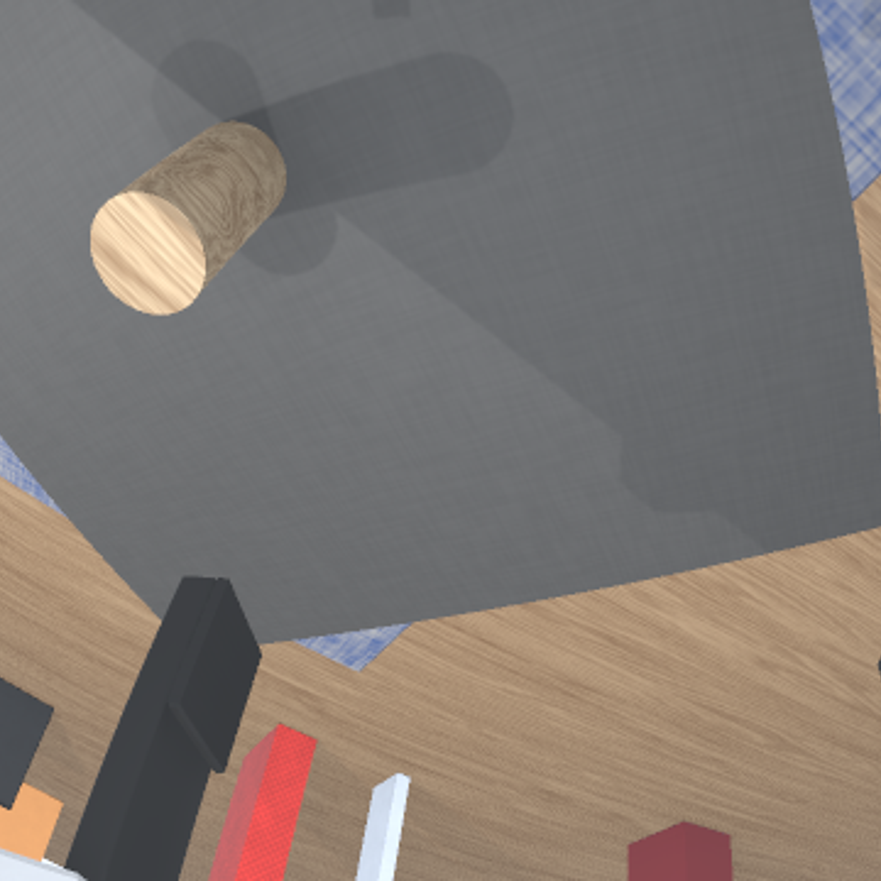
Gripper needs to go left or right to reach the cylinder?
Answer: Left
What left-right shift would put the TCP in line with pixel (x=745, y=407)? No need to be exact.
Answer: Right by 63 mm
What is the separation between the fingertips and pixel (x=840, y=515)? No need to be exact.
Answer: 230 mm
Is pixel (x=89, y=370) on the gripper's right or left side?
Answer: Left
How far is pixel (x=89, y=370) from where the picture was taken? No need to be exact.
Answer: 278 mm
What is the depth gap between the gripper fingertips and the cylinder, along the approach direction only? No need to be exact.
Answer: 98 mm
